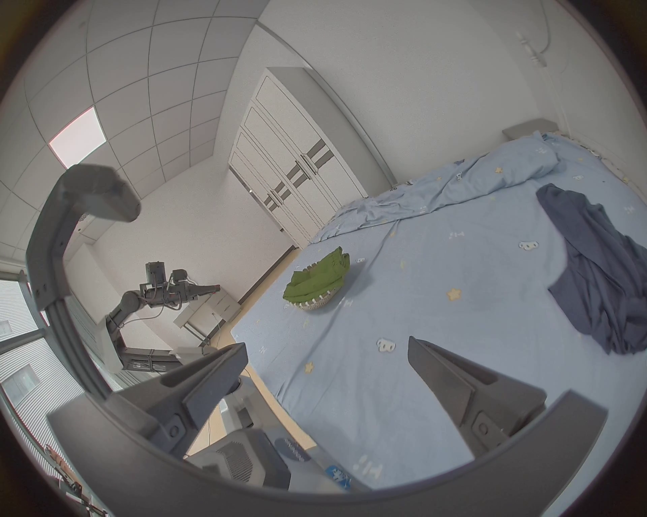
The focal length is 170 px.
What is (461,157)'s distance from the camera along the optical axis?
1140 millimetres

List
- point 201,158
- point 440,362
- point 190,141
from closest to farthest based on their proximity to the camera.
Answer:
point 440,362 < point 190,141 < point 201,158

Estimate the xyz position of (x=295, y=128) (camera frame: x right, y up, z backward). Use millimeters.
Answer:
(-243, 1182, -1342)

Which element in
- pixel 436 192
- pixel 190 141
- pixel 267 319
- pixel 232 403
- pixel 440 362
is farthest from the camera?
pixel 190 141

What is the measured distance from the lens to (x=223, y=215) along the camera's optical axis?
10.837ft

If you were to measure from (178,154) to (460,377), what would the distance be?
3.98 metres

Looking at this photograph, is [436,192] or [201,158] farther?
[201,158]

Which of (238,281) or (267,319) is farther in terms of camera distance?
(238,281)

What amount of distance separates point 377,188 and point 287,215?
4.281ft

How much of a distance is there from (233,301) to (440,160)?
369.9 centimetres

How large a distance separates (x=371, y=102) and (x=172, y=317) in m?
4.14

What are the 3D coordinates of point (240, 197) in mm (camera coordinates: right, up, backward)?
(-1816, 1358, -3530)

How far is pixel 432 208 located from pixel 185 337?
12.677ft

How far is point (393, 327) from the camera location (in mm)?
395

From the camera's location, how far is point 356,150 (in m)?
1.48

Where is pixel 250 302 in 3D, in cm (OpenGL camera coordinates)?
(-143.4, -86.4, -327.9)

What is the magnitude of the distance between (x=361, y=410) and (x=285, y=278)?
100.2 cm

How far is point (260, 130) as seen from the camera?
1.55 m

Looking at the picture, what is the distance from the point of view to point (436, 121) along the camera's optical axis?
1066mm

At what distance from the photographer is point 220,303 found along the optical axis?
2.90 m

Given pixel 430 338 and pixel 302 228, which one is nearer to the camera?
pixel 430 338

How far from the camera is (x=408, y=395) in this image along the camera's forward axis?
0.25m

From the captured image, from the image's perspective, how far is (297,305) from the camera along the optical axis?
63.7 cm
